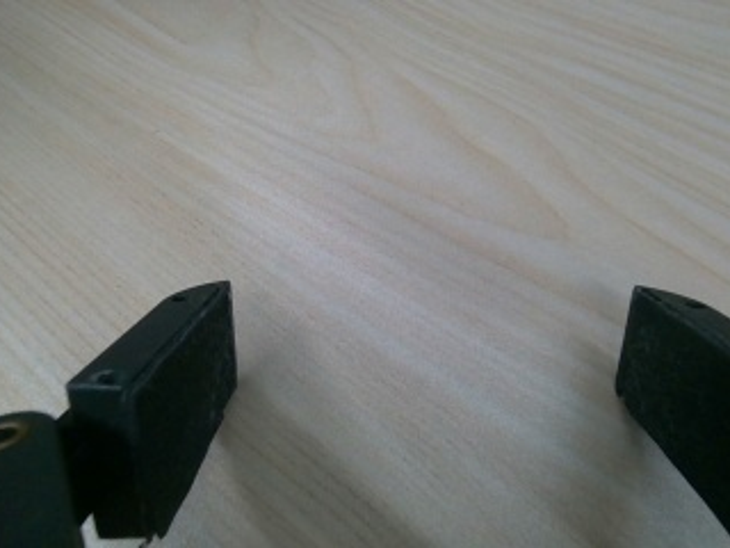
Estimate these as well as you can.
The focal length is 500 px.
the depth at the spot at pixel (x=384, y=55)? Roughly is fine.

152 millimeters

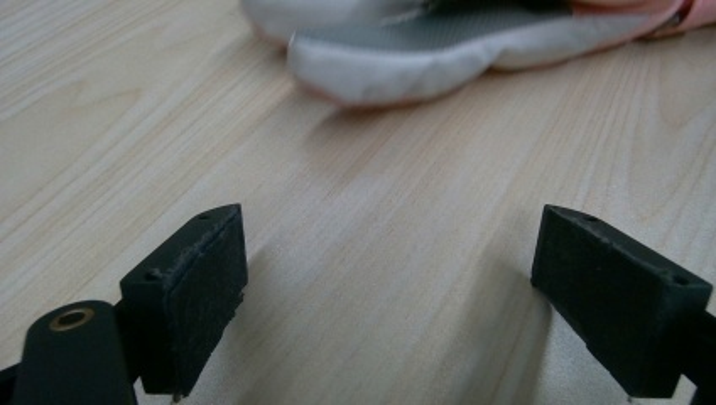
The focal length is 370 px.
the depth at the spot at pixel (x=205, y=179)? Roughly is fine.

119 millimeters

